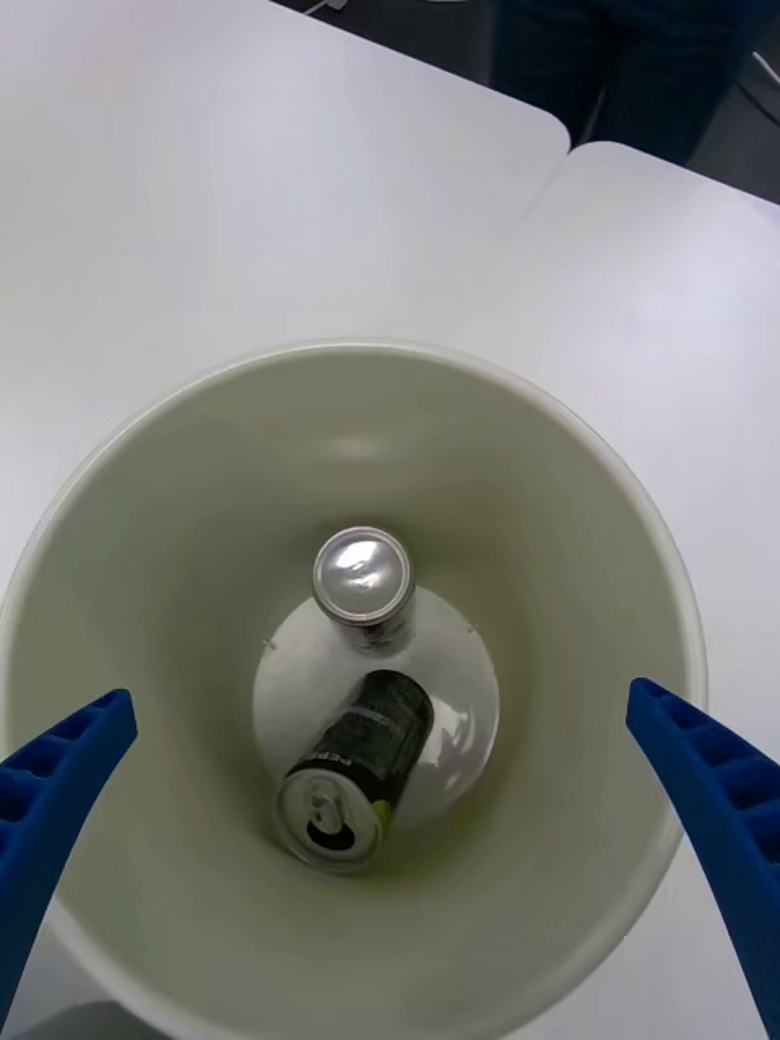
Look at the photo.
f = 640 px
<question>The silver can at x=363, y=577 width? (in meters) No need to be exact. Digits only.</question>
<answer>0.05</answer>
